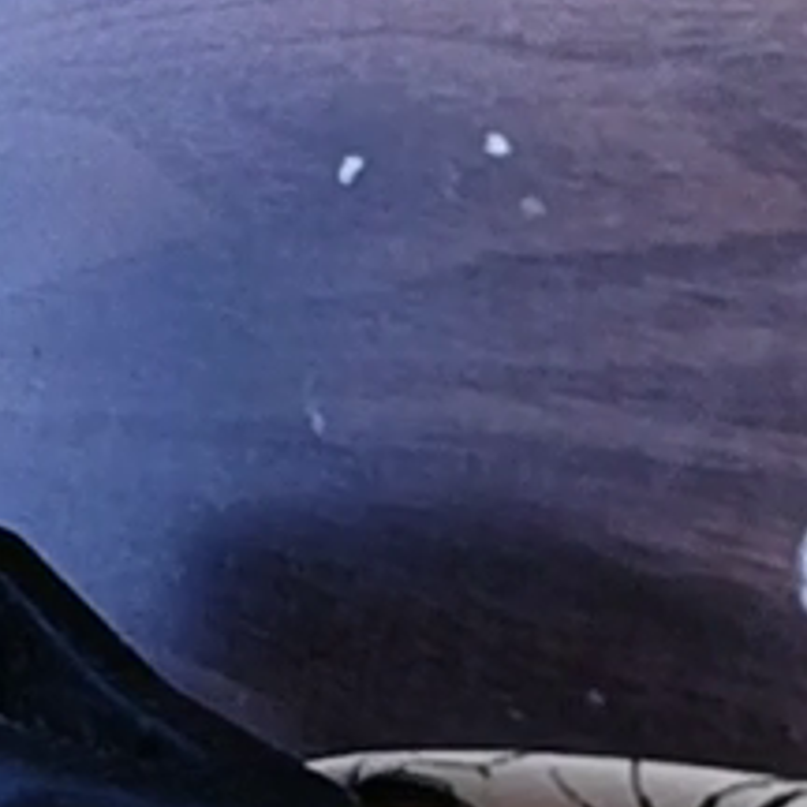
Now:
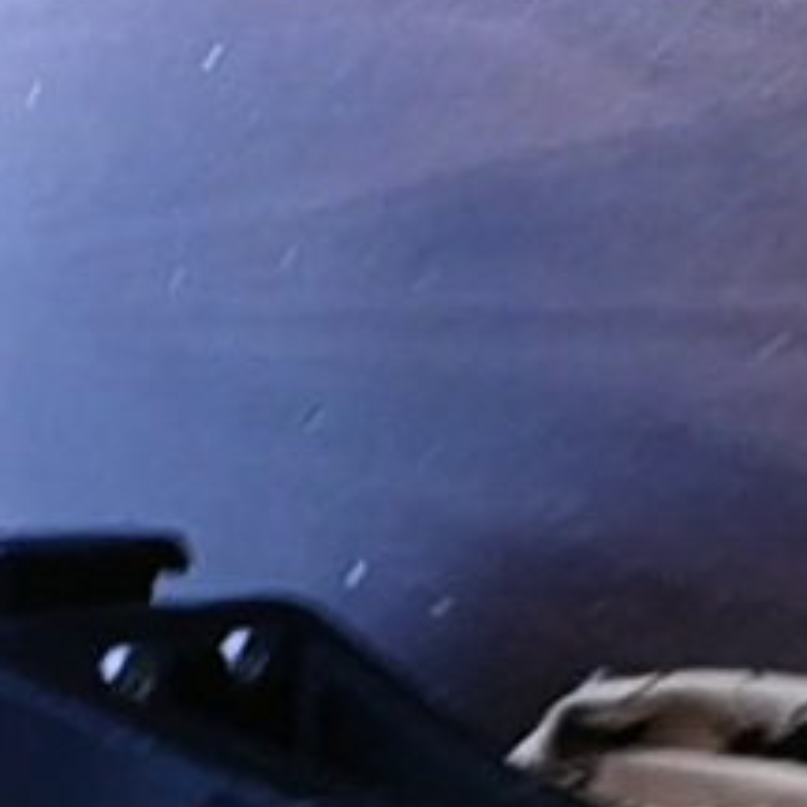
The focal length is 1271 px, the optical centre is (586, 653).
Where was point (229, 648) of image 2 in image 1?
moved
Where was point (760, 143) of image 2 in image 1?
[265, 249]
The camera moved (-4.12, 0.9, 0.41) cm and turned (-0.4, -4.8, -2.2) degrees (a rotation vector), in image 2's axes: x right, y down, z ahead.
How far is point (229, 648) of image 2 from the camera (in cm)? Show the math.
Same point in image 1: it moved, so can't triangulate
Depth: about 14.6 cm
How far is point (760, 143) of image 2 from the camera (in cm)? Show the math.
Same point in image 1: (265, 249)
Lens distortion: too large to triangulate
Depth: about 13.0 cm
